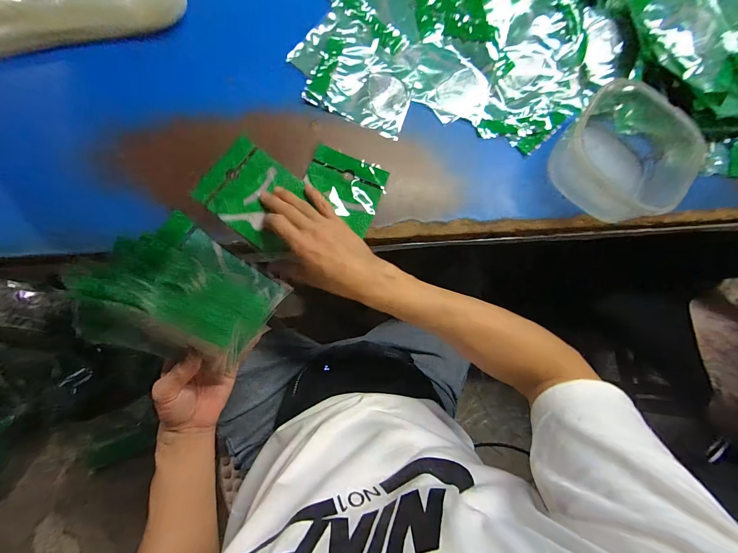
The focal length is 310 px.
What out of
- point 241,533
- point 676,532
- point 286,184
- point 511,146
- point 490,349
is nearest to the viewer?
point 676,532

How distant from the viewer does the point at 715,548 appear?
0.18 meters

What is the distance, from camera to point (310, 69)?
0.43 m

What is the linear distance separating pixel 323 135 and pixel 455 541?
0.45m

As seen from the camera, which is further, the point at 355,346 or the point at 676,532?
the point at 355,346

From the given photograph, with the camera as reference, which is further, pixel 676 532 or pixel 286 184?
pixel 286 184

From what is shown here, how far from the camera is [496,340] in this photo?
350mm

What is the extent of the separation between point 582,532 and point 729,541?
0.249 ft

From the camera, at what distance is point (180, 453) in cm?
35.4

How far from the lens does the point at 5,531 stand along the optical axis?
92.8 centimetres

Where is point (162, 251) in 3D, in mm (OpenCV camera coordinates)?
(-195, -23, 295)

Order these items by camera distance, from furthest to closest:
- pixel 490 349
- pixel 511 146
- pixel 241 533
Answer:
1. pixel 511 146
2. pixel 490 349
3. pixel 241 533

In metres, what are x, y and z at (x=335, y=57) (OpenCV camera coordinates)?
(-0.046, -0.303, 0.431)

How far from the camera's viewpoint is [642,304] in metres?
0.76

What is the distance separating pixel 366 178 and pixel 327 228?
9.8cm

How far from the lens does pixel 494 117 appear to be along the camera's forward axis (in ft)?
1.51

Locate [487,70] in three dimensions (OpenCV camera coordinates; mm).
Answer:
(171, -296, 450)

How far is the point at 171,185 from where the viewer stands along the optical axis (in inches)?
14.97

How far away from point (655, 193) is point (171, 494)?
740 millimetres

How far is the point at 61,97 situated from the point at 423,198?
45.7cm

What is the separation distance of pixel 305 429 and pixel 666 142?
0.66 meters

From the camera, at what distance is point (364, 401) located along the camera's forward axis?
1.428ft

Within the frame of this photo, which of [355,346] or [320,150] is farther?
[355,346]
